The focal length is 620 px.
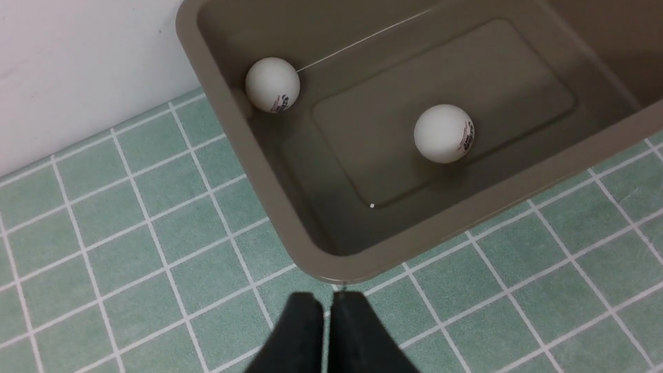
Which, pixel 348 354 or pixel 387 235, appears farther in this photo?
pixel 387 235

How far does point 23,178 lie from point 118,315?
13.7 centimetres

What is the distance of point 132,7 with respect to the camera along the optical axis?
1.316 feet

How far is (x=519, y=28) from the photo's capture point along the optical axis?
49.4cm

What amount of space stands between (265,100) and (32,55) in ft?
0.503

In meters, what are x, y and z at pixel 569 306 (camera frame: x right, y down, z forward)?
(0.148, 0.075, 0.397)

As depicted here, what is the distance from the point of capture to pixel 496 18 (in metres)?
0.501

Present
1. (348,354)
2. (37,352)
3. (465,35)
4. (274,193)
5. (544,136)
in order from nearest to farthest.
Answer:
1. (348,354)
2. (274,193)
3. (37,352)
4. (544,136)
5. (465,35)

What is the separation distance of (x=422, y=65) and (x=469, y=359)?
22.2 cm

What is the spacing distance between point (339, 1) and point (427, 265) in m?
0.200

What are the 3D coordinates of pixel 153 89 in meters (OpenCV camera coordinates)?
(-0.134, -0.073, 0.469)

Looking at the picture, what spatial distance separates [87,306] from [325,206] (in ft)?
0.566

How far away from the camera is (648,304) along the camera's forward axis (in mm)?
396

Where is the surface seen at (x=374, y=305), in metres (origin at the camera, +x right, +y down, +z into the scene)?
(0.028, 0.076, 0.403)

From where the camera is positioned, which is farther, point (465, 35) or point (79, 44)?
point (465, 35)

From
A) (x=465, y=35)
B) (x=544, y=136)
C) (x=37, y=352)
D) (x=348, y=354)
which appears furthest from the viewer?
(x=465, y=35)

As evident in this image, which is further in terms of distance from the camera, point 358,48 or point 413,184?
point 358,48

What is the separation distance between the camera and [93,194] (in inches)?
17.75

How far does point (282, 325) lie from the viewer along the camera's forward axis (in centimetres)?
10.0

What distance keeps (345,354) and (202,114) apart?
0.406m

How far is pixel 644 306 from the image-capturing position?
0.395 meters

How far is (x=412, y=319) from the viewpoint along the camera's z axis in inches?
15.64

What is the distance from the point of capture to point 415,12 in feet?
1.648
